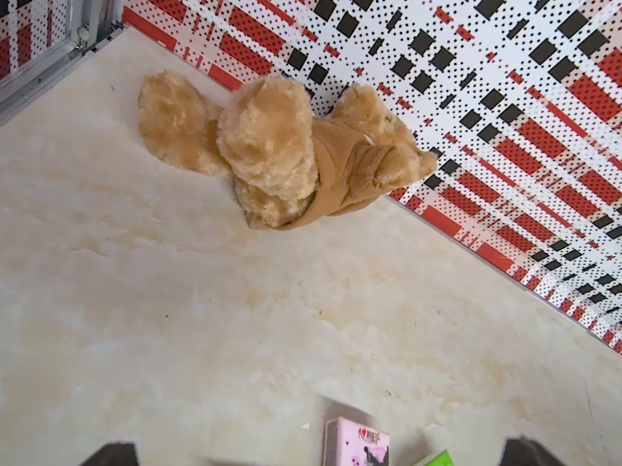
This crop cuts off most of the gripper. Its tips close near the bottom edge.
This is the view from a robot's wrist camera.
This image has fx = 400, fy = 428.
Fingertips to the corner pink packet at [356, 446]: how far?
24.5 cm
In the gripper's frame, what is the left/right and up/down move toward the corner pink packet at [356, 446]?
right 3.2 cm, then down 19.3 cm
